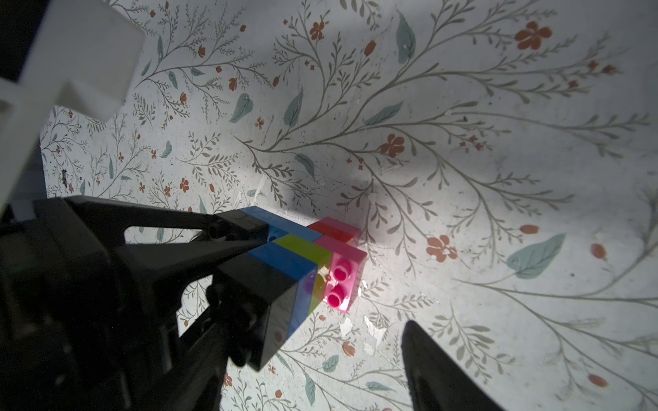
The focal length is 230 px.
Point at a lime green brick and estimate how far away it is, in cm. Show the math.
Pixel: (305, 249)
Edge pixels: (283, 236), (330, 263)
Span in pixels = √((330 − 283)² + (263 − 236)²) = 54 px
True span ≈ 3.1 cm
Distance from the camera = focal length × true span / span in pixels = 230 × 3.1 / 54 = 13.2 cm
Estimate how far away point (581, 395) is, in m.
0.137
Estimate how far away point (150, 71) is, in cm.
28.3
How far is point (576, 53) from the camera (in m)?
0.123
